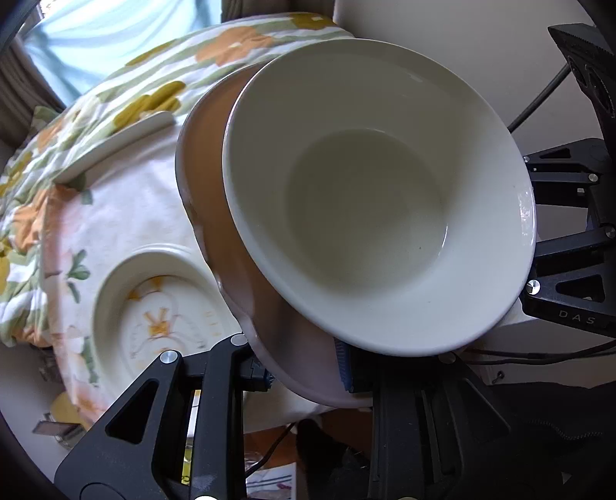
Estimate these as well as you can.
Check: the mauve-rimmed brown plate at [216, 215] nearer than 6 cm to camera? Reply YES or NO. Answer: NO
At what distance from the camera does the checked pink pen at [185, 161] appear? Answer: checked pink pen not visible
